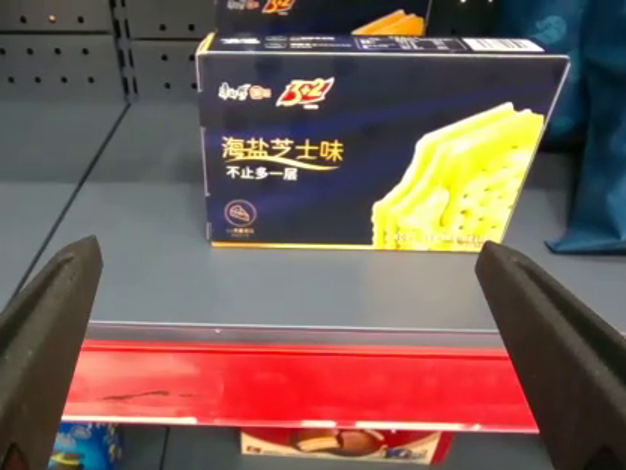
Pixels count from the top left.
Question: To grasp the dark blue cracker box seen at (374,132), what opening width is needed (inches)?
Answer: 4.3 inches.

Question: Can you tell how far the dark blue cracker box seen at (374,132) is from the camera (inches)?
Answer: 9.2 inches.

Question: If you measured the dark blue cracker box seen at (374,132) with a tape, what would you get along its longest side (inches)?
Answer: 6.4 inches.

